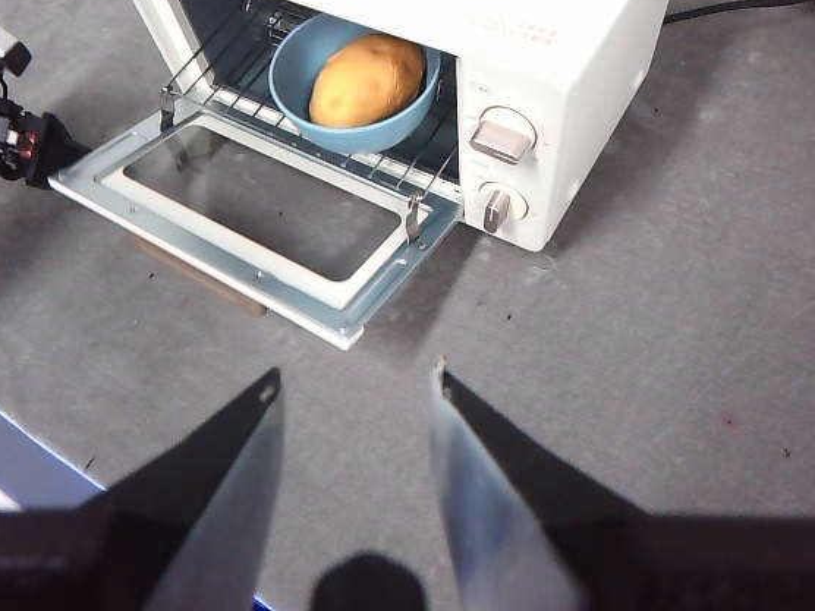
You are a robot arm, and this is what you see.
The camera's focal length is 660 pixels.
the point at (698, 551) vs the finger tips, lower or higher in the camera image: lower
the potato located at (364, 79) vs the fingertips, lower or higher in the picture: higher
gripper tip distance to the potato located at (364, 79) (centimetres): 34.8
